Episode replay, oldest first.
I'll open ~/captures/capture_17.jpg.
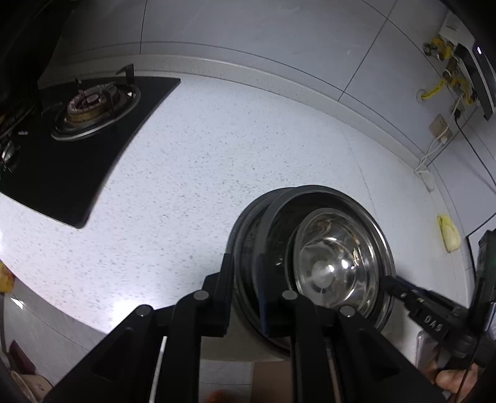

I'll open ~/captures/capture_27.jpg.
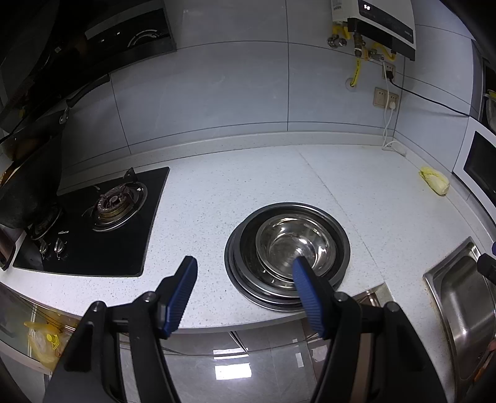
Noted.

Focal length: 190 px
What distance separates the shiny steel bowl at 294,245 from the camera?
32.6 cm
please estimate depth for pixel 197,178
53.0 cm
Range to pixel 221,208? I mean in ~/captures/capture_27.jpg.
42.8 cm
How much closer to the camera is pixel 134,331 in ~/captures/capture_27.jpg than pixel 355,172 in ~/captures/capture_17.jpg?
29.9 cm
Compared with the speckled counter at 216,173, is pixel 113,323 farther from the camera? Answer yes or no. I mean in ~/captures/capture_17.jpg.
No
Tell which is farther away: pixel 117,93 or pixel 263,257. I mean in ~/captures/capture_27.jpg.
Pixel 117,93
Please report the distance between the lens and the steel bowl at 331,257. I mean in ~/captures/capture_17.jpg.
20.3 cm
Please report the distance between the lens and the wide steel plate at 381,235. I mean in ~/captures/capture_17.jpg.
19.4 cm
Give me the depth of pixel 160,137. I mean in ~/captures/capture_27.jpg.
58.7 cm
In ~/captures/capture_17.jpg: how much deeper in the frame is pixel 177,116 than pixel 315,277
9.6 cm
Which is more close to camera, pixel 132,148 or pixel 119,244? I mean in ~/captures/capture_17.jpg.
Pixel 119,244
